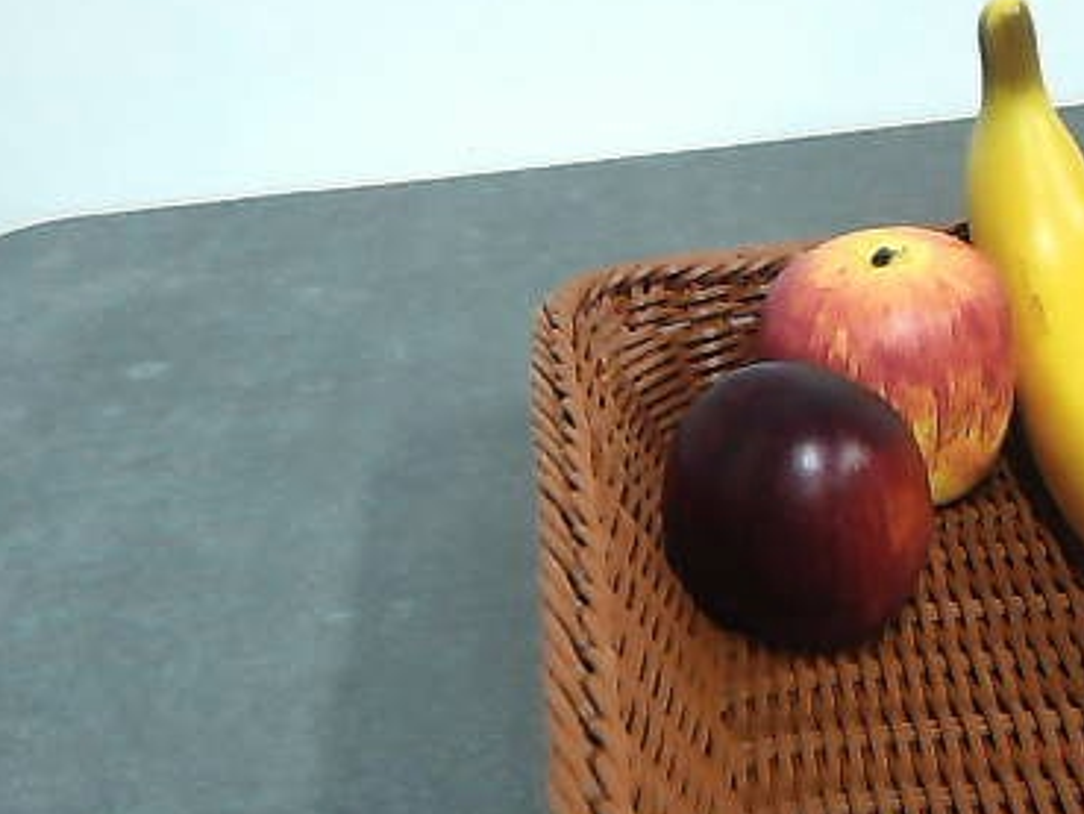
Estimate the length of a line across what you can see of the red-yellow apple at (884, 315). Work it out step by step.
Physical size ≈ 7.1 cm
Edges: (807, 249), (1008, 420)
Size in the image = √((1008 − 807)² + (420 − 249)²) = 264 px
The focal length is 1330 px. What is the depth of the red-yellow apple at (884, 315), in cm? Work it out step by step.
Distance = focal length × physical size ÷ size in the image = 1330 × 7.1 ÷ 264 = 35.8 cm
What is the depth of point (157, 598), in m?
0.386
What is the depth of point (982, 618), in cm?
33.0
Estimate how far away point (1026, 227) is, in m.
0.361
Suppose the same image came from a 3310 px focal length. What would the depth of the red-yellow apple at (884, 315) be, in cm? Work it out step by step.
Distance = focal length × physical size ÷ size in the image = 3310 × 7.1 ÷ 264 = 89.0 cm
